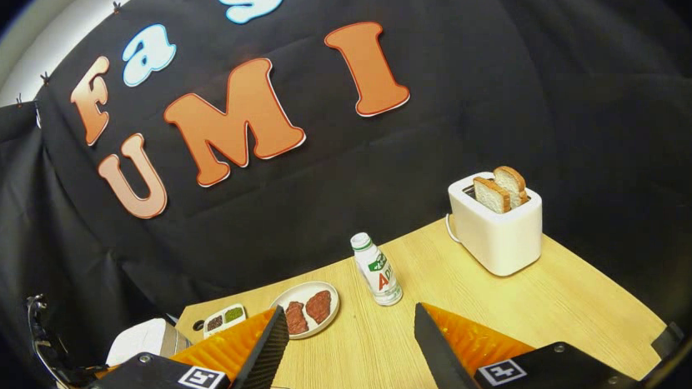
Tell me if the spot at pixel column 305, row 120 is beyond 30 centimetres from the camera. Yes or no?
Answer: yes
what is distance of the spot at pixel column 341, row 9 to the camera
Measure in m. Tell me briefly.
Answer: The camera is separated from the spot at pixel column 341, row 9 by 0.591 metres.
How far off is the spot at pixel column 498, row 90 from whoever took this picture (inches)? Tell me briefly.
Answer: Measured from the camera, the spot at pixel column 498, row 90 is 26.7 inches away.
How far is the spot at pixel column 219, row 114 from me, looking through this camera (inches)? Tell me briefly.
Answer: The distance from the camera to the spot at pixel column 219, row 114 is 26.6 inches.
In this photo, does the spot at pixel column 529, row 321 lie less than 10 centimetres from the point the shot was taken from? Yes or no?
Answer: no
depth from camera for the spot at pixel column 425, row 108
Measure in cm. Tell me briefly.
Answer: The camera sees the spot at pixel column 425, row 108 at a depth of 71.1 centimetres.
